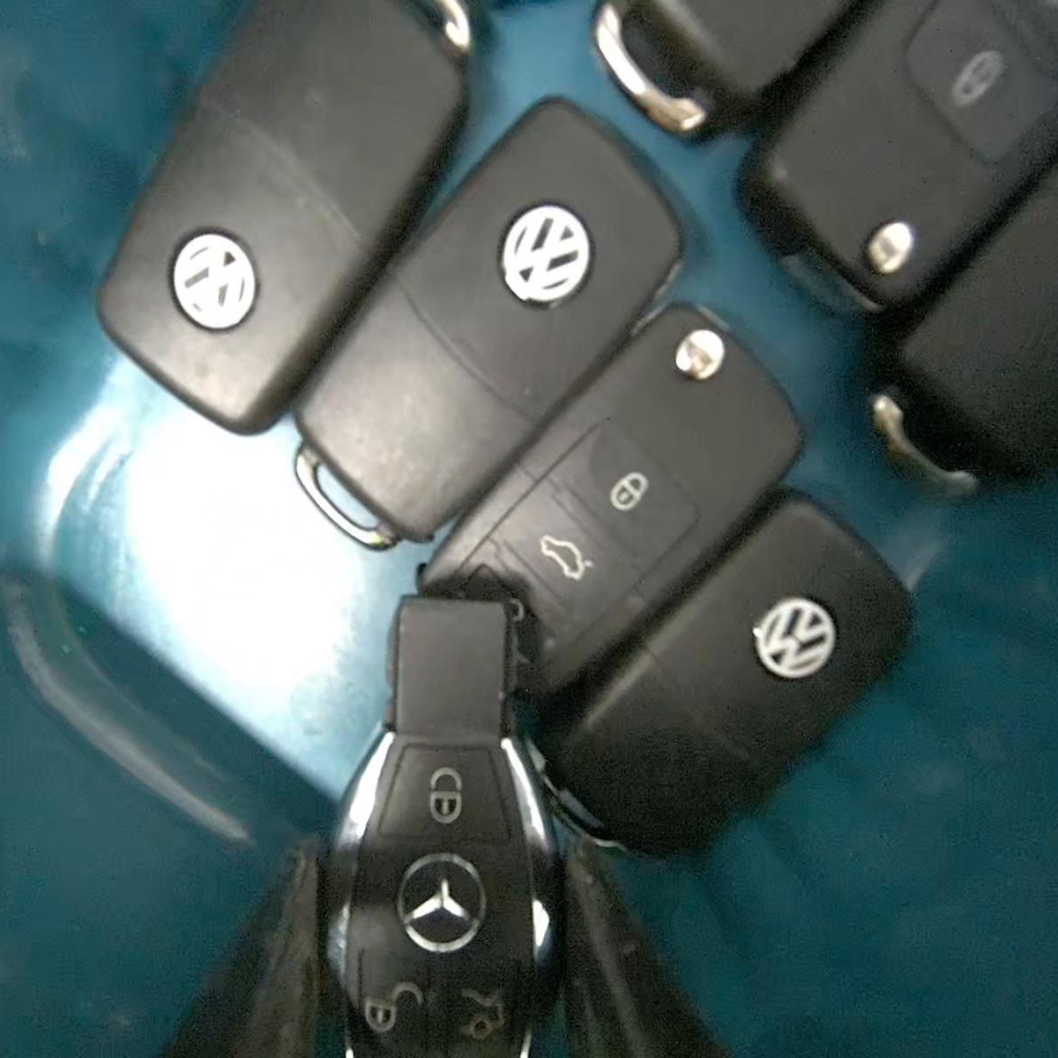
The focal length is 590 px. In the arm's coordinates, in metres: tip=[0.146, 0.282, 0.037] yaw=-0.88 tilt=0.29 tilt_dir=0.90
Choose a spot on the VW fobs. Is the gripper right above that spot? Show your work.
VW fobs: at (487, 318)
Where the gripper would land: (463, 870)
Error right in the image ~ 0.003 m
Error up in the image ~ 0.081 m
Image right, in the arm's axes = (cos(yaw), sin(yaw)) = (cos(-0.88), sin(-0.88)) = (0.637, -0.771)
Image up, in the arm's axes = (-sin(yaw), cos(yaw)) = (0.771, 0.637)
Move = error right * image right + error up * image up = 0.003 * (0.637, -0.771) + 0.081 * (0.771, 0.637) = (0.064, 0.049) m
Goal = tip + move = (0.146, 0.282) + (0.064, 0.049) = (0.210, 0.331) m
Distance to move = sqrt(0.064**2 + 0.049**2) = 0.081 m
Lined up (within 0.02 m)? 0.081 >= 0.02, so no
